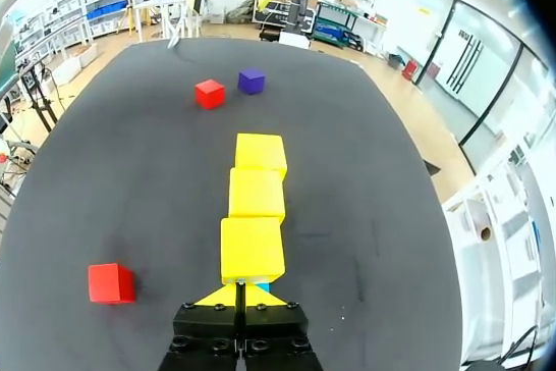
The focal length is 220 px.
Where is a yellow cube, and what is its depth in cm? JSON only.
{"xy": [253, 246], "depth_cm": 10.3}
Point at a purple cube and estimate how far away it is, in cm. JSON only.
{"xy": [253, 80], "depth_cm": 28.8}
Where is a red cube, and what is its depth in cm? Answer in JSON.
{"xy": [110, 279], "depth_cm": 13.4}
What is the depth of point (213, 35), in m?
2.377
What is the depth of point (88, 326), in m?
0.133
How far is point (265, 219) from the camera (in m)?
0.110
